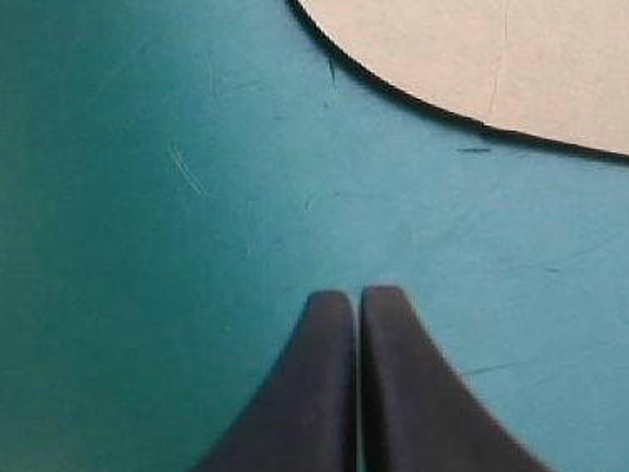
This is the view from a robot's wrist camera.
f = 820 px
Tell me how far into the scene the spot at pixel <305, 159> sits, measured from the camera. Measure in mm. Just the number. 247
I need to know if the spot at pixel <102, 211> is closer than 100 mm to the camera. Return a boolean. false
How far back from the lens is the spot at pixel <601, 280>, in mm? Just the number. 234
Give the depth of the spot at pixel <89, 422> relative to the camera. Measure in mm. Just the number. 230
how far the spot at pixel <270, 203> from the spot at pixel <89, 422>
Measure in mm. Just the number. 75
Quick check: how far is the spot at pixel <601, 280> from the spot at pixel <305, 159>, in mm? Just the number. 92
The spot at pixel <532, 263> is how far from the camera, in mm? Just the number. 236
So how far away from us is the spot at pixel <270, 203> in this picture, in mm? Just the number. 244
